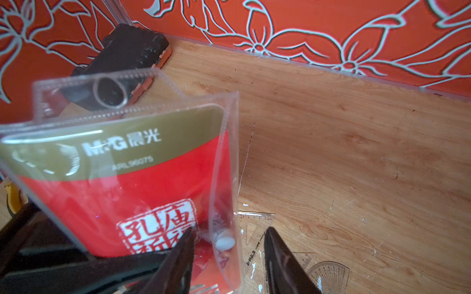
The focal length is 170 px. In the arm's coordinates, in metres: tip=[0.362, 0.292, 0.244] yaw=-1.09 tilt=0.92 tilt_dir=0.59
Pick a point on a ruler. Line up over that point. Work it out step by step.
Ruler: pixel (255, 222)
Where the gripper would land: (249, 232)
Offset right in the picture ≈ 0.012 m
Offset up in the picture ≈ 0.016 m
Picture right, in the arm's axes = (cos(yaw), sin(yaw)) = (cos(-1.09), sin(-1.09)) = (0.462, -0.887)
Picture up, in the arm's axes = (-sin(yaw), cos(yaw)) = (0.887, 0.462)
Move = offset right · picture right + offset up · picture up = 0.012 · (0.462, -0.887) + 0.016 · (0.887, 0.462) = (0.020, -0.003) m
Target = tip + move = (0.362, 0.292) + (0.020, -0.003) = (0.382, 0.289) m
Distance to move = √(0.020² + (-0.003)²) = 0.02022 m
Lined up before moving (within 0.02 m)? 0.02022 ≥ 0.02, so no
